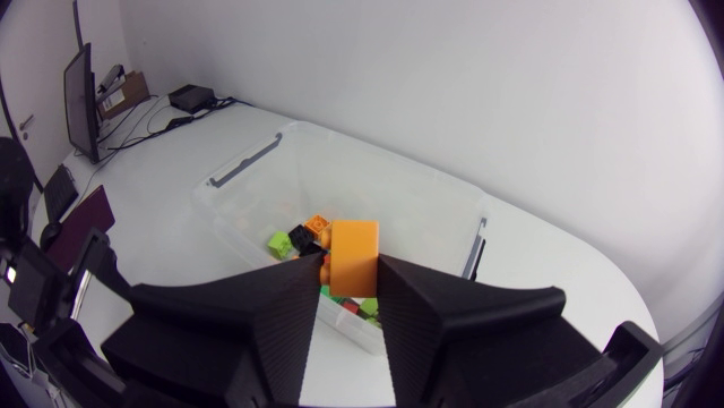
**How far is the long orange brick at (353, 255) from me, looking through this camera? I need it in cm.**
9.9

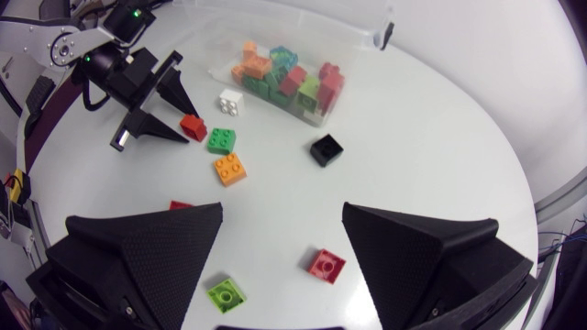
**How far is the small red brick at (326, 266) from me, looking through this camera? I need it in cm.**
20.6

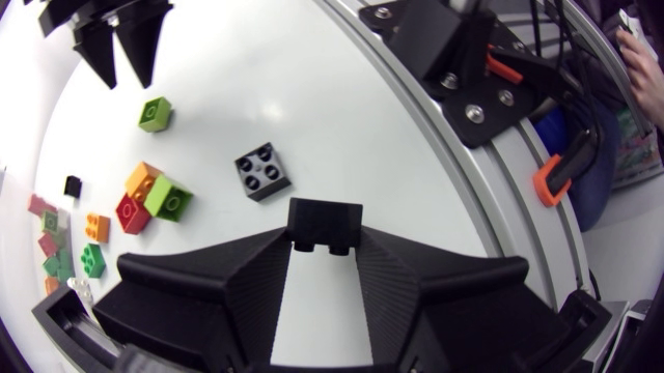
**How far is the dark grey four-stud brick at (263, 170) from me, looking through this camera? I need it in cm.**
16.4

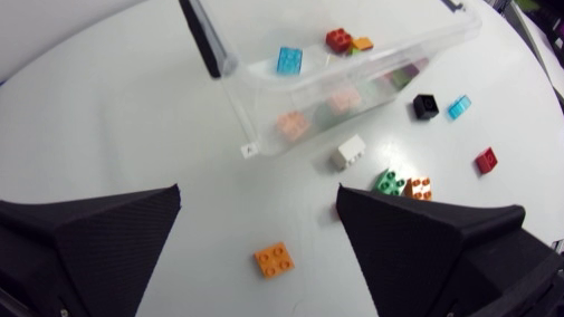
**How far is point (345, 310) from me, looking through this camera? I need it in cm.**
24.9

